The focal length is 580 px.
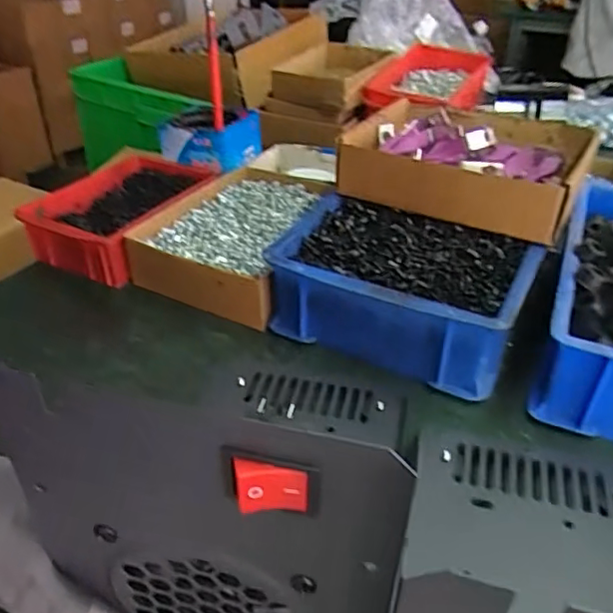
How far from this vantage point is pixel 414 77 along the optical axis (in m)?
0.936

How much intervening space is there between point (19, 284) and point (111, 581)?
438 millimetres

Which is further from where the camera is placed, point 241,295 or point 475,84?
point 475,84

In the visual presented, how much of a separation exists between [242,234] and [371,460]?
0.477m

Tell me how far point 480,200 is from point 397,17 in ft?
2.276

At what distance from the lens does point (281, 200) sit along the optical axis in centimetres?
68.0

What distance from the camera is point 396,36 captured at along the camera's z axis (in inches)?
43.72

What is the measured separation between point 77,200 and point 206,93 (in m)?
0.534

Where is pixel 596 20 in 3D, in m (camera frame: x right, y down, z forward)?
(0.827, -0.815, 1.644)

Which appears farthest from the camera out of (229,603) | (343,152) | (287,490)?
(343,152)

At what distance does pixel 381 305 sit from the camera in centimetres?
44.4

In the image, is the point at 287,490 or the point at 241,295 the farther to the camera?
the point at 241,295

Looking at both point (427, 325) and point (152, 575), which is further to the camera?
point (427, 325)

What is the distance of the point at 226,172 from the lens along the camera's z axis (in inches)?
27.56

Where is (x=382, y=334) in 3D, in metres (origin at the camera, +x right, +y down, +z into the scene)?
(0.061, 0.023, 0.464)

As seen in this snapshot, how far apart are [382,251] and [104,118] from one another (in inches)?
37.21

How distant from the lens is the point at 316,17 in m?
1.159

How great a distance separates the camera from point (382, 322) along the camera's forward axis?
45.6 cm

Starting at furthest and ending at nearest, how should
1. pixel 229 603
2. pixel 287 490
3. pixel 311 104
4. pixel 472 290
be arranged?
pixel 311 104, pixel 472 290, pixel 229 603, pixel 287 490

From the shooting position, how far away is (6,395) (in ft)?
1.511

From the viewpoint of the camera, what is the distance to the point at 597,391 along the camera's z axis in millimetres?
407

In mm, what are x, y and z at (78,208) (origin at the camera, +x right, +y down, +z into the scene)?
(-265, -114, 670)

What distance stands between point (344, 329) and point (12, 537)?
11.53 inches
